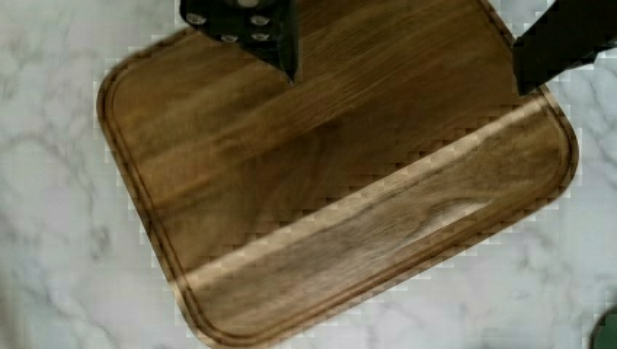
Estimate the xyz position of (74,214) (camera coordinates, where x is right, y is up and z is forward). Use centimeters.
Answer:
(-22.9, -4.3, 43.0)

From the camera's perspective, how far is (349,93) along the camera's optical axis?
0.43m

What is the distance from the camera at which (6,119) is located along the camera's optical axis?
451 millimetres

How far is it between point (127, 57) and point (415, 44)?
0.29m

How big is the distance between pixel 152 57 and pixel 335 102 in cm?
19.2

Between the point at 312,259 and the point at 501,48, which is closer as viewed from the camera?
the point at 312,259

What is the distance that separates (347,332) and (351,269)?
0.06 meters

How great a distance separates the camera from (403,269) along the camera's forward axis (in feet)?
1.34

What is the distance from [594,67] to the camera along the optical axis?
446mm

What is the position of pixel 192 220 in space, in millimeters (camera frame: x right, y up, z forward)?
(-112, -46, 412)

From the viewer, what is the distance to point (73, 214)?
430 millimetres

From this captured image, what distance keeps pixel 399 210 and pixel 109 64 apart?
1.062 ft

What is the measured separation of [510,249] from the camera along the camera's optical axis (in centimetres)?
41.6

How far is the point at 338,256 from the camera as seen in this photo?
407 millimetres

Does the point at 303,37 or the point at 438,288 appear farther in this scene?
the point at 303,37

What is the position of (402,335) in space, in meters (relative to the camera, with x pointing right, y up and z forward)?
(0.078, -0.149, 0.405)

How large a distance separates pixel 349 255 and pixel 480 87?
203 millimetres

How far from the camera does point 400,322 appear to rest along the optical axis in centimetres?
40.7

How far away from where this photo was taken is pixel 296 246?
1.338 ft

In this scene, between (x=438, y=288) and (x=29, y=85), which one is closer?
(x=438, y=288)

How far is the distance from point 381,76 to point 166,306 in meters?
0.30
